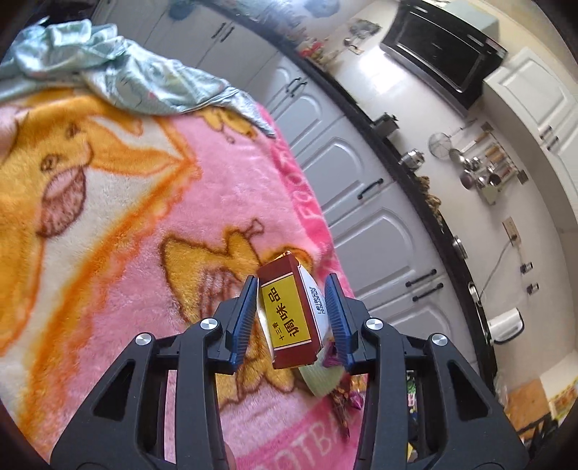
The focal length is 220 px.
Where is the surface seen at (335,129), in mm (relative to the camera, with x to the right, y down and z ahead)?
(215, -466, 941)

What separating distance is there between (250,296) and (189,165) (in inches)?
8.54

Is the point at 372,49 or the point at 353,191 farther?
the point at 372,49

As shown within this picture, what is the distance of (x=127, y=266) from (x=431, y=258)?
32.72 inches

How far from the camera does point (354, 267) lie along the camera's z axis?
87.4 centimetres

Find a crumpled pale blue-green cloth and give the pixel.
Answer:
(119, 80)

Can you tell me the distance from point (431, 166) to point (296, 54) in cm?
109.9

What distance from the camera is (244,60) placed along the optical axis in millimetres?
1167

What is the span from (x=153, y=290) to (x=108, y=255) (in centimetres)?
4.8

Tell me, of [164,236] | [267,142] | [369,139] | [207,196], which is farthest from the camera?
[369,139]

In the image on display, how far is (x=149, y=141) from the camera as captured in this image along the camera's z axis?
22.1 centimetres

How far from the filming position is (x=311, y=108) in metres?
1.030

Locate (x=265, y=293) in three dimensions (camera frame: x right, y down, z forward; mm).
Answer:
(-13, 34, 116)

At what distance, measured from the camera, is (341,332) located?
0.080m

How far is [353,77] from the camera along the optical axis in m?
1.437

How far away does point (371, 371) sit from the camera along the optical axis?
2.55 inches

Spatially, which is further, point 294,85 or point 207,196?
point 294,85

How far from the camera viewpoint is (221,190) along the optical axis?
27.4 cm
